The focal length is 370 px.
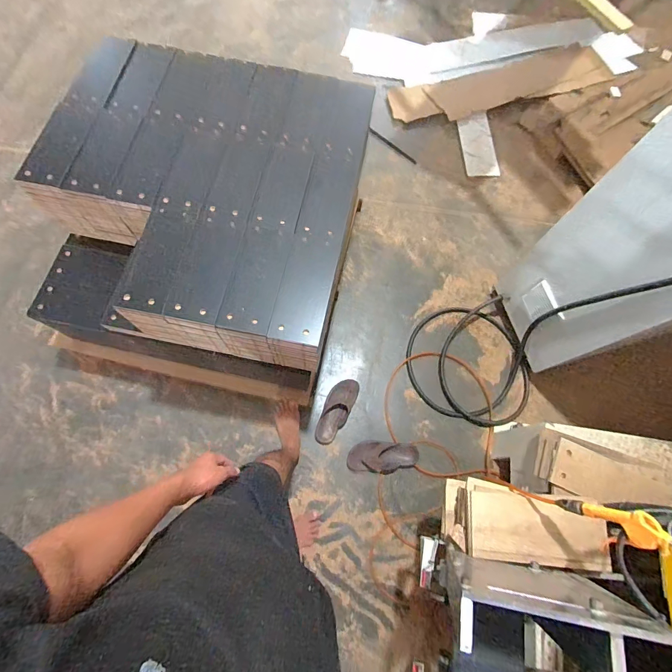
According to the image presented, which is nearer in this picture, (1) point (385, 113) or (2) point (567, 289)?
(2) point (567, 289)

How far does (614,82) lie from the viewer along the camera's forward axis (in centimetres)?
182.5

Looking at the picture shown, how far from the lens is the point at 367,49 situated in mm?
2053

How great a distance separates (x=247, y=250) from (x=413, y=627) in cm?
127.2

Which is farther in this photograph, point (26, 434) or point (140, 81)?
point (26, 434)

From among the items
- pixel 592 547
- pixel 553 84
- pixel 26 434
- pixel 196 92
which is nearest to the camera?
pixel 592 547

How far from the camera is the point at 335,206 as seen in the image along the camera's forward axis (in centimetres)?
105.3

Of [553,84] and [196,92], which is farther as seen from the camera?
[553,84]

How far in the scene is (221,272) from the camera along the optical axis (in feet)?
3.18

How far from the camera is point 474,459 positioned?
1.38 metres

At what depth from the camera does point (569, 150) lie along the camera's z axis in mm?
1715

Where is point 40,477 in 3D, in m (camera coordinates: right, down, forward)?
(-1.049, 0.502, 1.321)

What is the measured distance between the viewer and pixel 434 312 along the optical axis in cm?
156.6

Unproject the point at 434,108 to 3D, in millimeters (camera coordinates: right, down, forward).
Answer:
(501, -1161, 1905)

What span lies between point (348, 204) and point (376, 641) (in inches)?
53.90

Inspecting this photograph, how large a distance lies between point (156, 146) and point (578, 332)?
4.630 ft

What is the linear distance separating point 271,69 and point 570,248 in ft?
3.58

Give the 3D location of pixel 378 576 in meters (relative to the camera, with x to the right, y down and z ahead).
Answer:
(0.144, 0.816, 1.262)

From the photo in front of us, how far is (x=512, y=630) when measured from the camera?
713 mm

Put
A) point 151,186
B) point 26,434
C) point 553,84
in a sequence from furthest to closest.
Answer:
point 553,84 > point 26,434 > point 151,186

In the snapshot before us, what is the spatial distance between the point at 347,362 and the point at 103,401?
935 millimetres

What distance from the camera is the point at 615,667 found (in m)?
0.47

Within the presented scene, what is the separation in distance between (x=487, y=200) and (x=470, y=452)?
45.58 inches
